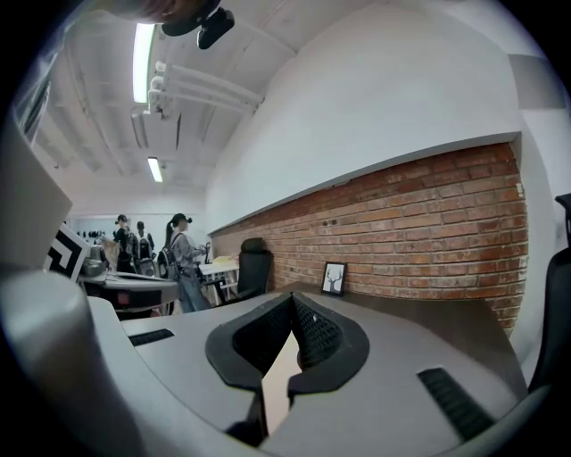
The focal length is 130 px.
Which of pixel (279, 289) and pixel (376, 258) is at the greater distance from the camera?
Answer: Pixel (279, 289)
